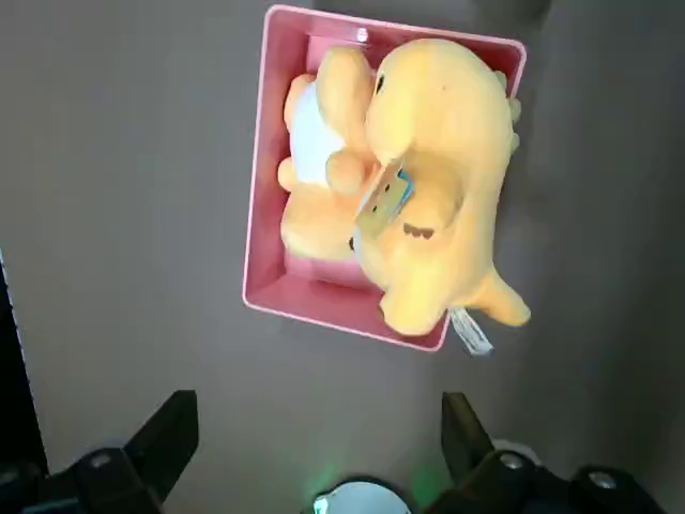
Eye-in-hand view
- the tag near (384, 205) separation from fingertips: 19.2 cm
